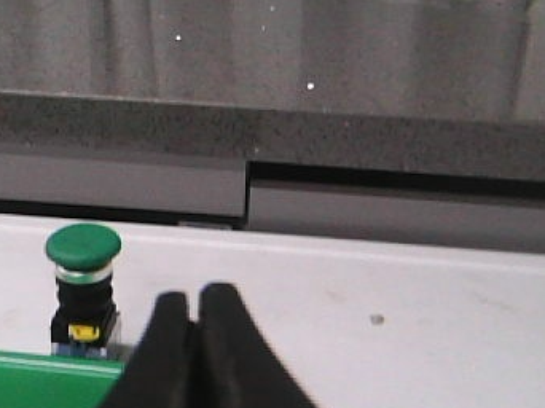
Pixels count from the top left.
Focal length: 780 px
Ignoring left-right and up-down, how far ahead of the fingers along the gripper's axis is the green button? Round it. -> 25 cm
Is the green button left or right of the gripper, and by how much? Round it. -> Left: 6 cm
